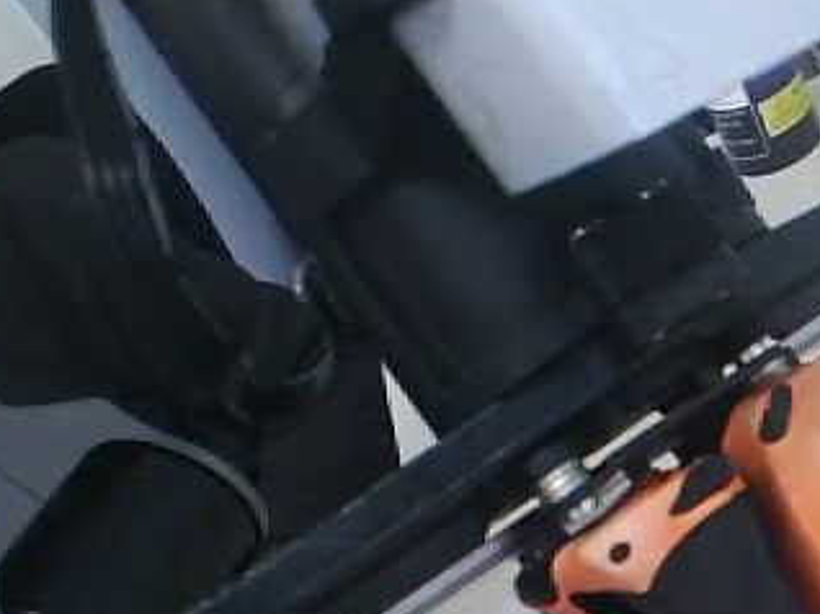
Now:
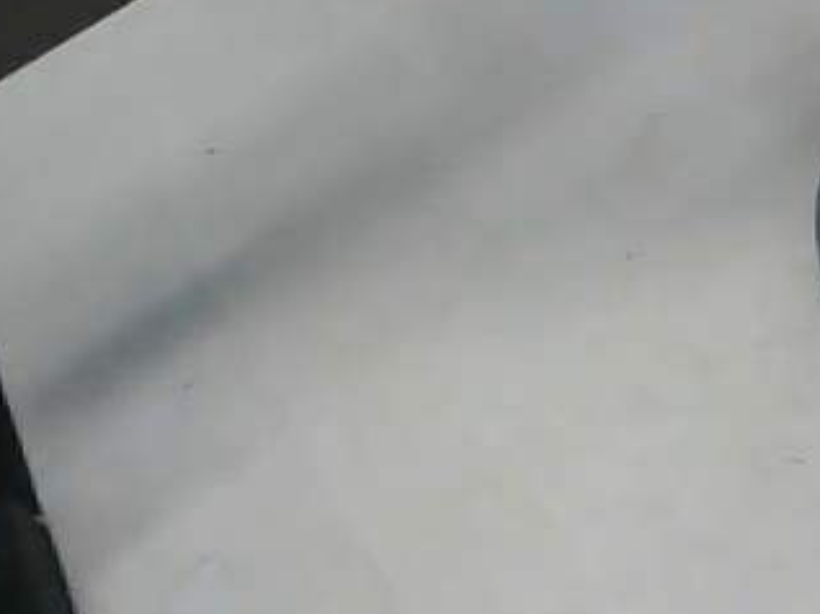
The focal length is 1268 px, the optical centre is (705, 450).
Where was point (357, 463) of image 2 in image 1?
out of view
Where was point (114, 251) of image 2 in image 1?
hidden
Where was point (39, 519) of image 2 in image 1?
out of view
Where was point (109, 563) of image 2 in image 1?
out of view
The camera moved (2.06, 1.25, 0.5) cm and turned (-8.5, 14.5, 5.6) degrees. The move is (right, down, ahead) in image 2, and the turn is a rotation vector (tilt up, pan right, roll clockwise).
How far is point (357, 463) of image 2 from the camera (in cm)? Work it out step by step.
Match in image 1: out of view, so can't triangulate
Depth by eye ~ 47.3 cm
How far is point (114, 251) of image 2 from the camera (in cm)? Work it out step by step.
Match in image 1: hidden, so can't triangulate
Depth by eye ~ 61.9 cm
